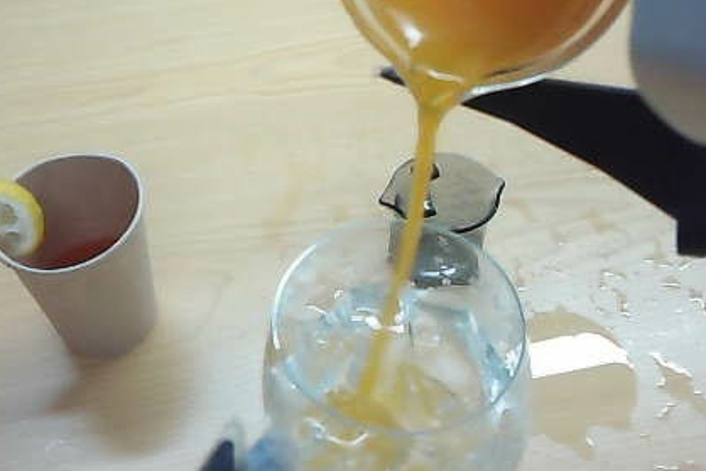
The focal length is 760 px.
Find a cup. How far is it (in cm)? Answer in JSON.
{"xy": [86, 274], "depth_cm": 35.1}
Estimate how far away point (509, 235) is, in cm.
46.7
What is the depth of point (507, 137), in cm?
52.8
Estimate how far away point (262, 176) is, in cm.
51.1
